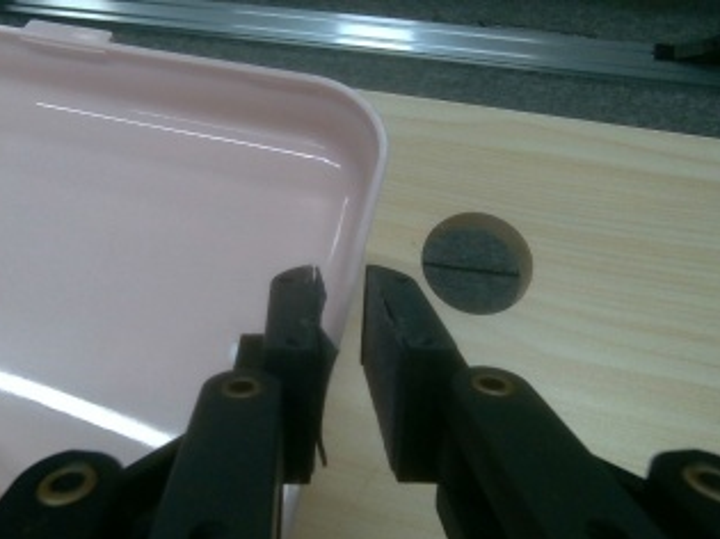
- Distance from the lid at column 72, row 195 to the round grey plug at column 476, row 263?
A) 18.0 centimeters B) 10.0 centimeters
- A) 18.0 centimeters
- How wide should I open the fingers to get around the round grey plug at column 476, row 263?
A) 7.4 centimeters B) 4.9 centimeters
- B) 4.9 centimeters
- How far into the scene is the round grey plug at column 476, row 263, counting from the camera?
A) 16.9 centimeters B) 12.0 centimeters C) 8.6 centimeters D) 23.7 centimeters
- D) 23.7 centimeters
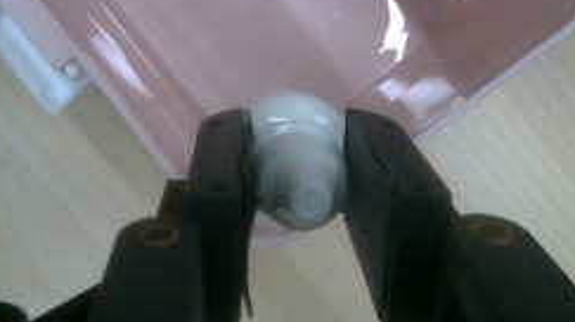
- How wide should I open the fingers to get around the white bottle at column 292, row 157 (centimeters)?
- 1.6 centimeters.
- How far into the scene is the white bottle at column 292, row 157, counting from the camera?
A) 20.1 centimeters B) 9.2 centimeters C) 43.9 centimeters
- B) 9.2 centimeters
